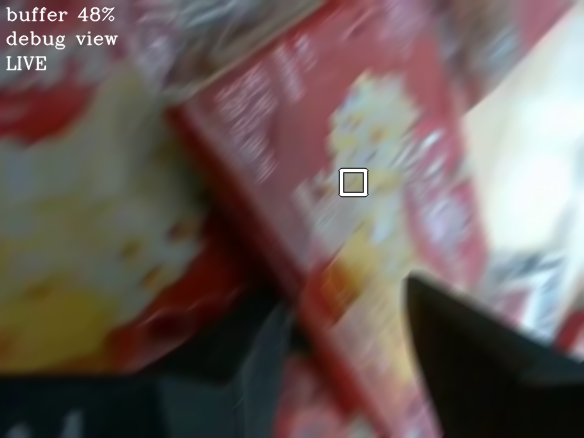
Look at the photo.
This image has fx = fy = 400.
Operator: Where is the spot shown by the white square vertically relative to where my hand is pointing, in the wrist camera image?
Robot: 30 mm up.
